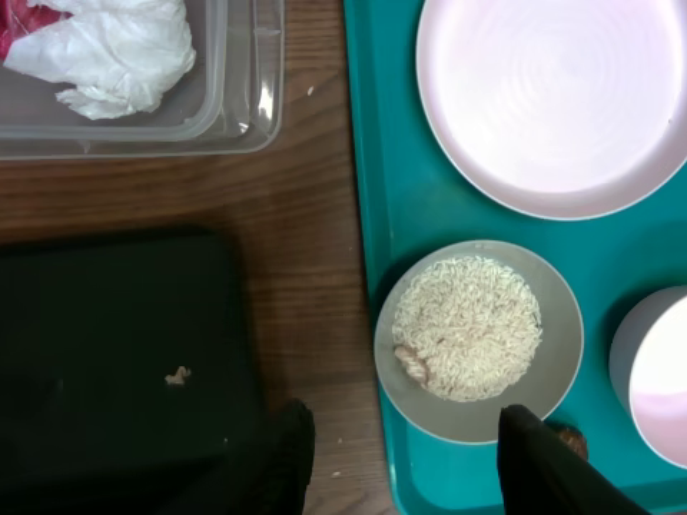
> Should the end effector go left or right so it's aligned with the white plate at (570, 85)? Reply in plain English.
From what I can see, right.
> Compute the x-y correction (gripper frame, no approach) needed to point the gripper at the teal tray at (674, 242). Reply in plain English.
You'd move 18.1 centimetres right and 5.6 centimetres down.
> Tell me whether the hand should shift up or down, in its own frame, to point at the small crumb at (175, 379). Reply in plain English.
It's down in the gripper's frame.
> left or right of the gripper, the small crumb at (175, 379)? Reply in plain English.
Left, no doubt.
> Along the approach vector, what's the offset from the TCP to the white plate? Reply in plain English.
Close to 23.8 centimetres.
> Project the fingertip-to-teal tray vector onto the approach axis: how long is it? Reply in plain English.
That'd be 21.6 centimetres.
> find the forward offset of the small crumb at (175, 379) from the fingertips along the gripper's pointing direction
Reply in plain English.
The small crumb at (175, 379) is 15.9 centimetres ahead.
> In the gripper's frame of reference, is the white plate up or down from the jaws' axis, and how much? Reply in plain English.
Should be 4.2 centimetres up.
